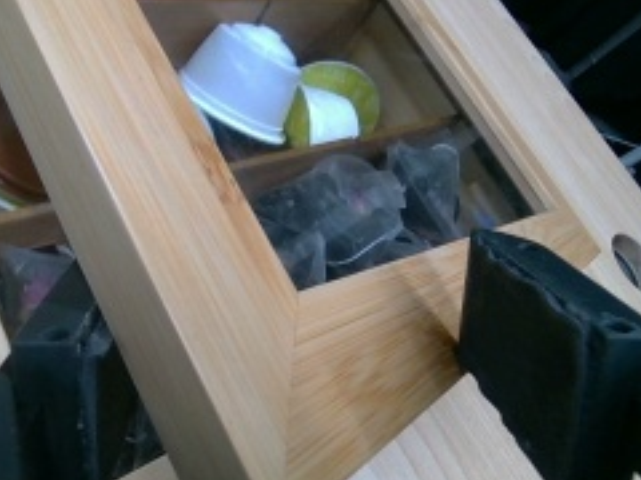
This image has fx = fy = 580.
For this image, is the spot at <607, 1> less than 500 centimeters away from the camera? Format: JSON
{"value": true}

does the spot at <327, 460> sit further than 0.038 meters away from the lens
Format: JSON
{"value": true}

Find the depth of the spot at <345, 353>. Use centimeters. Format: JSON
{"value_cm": 9.1}

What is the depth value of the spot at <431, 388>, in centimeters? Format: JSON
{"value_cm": 10.1}

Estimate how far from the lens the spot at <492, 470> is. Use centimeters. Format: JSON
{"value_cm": 27.8}

